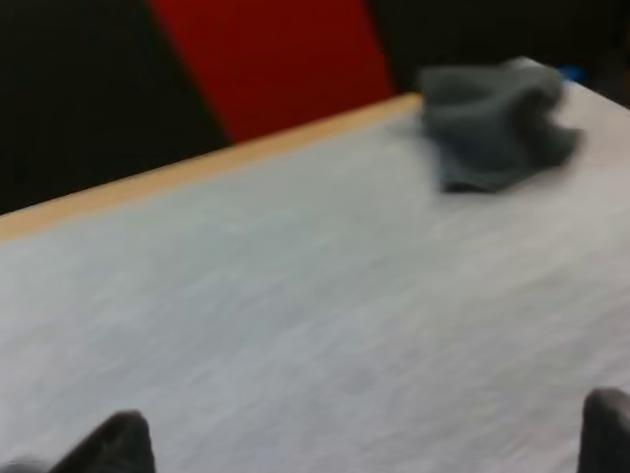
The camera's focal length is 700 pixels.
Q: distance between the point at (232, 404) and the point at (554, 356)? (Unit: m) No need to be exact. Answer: ~0.23 meters
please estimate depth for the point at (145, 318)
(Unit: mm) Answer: About 535 millimeters.
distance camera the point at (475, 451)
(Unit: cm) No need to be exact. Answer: Close to 45 centimeters.
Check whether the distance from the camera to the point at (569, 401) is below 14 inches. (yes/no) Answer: No.
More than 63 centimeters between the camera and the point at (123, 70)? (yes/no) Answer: Yes.
